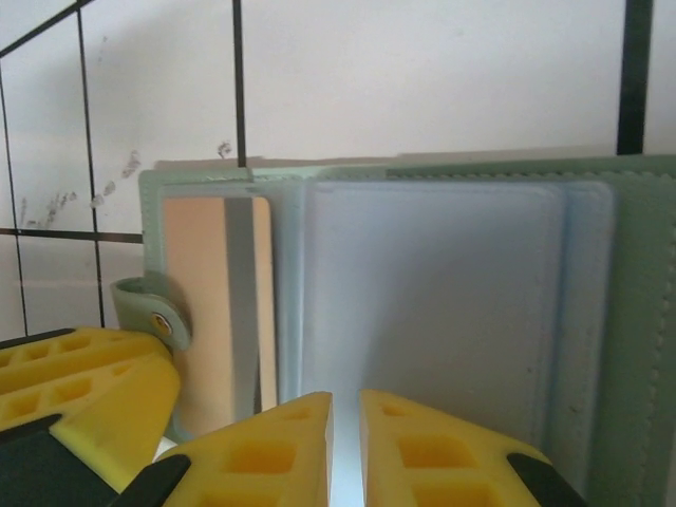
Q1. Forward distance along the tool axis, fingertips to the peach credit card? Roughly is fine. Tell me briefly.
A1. The peach credit card: 0.05 m.

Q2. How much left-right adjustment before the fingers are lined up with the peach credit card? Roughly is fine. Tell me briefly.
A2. For the peach credit card: 0.04 m to the left.

